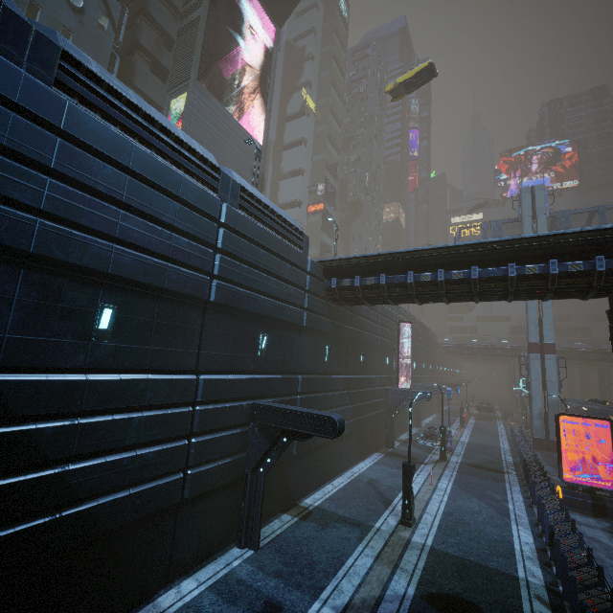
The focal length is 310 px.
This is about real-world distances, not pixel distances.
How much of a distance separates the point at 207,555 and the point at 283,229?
13.1m

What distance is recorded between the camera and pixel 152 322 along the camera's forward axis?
28.1ft

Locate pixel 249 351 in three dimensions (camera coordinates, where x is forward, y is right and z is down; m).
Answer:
(11.97, -2.23, 1.74)

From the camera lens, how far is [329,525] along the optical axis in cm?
1277

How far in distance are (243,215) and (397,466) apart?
19.3 meters

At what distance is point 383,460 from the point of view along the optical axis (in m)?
22.3

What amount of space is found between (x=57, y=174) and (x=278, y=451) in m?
10.1

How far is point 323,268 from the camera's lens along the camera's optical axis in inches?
666

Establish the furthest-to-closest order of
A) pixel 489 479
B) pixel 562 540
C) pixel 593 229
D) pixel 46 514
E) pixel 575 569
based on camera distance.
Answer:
pixel 489 479, pixel 562 540, pixel 593 229, pixel 575 569, pixel 46 514

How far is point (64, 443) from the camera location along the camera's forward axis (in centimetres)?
655

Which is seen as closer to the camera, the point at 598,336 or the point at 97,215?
the point at 97,215

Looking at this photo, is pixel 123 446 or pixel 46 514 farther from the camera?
pixel 123 446

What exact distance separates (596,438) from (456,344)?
36.1 meters

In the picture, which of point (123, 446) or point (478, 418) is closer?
point (123, 446)

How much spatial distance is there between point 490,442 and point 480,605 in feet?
87.6

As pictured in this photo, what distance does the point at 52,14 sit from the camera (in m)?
17.1

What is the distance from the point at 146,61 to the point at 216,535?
1242 inches

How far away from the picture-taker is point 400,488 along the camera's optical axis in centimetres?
1736

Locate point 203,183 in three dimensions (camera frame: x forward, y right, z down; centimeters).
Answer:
(1073, -361, -431)

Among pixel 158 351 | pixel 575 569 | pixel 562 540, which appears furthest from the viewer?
pixel 562 540

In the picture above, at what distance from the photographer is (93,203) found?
23.5 feet

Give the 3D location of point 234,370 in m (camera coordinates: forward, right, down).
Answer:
(11.23, -2.65, 2.33)

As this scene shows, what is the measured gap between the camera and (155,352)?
8.61 metres
